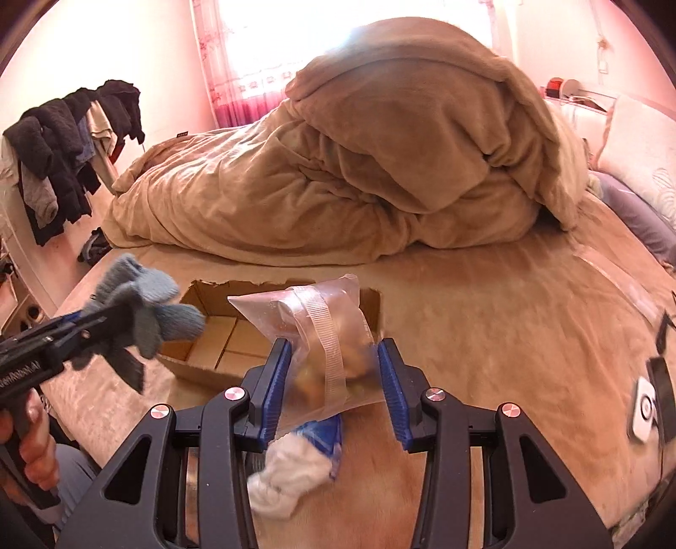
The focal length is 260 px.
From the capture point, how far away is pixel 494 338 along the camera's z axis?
0.910 feet

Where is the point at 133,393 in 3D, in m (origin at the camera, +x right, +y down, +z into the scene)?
(-0.284, 0.165, 0.261)

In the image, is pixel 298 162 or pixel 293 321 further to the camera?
pixel 298 162

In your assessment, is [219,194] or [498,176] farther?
[219,194]

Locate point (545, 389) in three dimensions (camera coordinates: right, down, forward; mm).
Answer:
(245, 130, 207)

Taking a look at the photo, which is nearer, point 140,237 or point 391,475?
point 391,475

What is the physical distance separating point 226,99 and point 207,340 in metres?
2.977

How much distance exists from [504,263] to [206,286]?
0.473 meters

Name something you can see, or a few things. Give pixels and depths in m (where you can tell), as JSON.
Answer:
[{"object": "blue packet", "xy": [325, 435], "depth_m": 0.207}, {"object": "box", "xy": [220, 351], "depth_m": 0.309}, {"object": "clear plastic bag", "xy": [321, 330]}, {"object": "charger", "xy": [647, 406]}]

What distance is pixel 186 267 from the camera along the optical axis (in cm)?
48.3

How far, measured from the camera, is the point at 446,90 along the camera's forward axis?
197 mm

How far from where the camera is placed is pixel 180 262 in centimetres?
50.5

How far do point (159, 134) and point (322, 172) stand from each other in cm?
235.8

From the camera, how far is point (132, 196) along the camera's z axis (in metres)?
0.559

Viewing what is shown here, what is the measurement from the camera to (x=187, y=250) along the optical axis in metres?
0.539

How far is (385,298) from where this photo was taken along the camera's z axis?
358mm

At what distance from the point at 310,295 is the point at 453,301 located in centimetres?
27.7

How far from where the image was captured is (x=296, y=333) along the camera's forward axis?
118mm
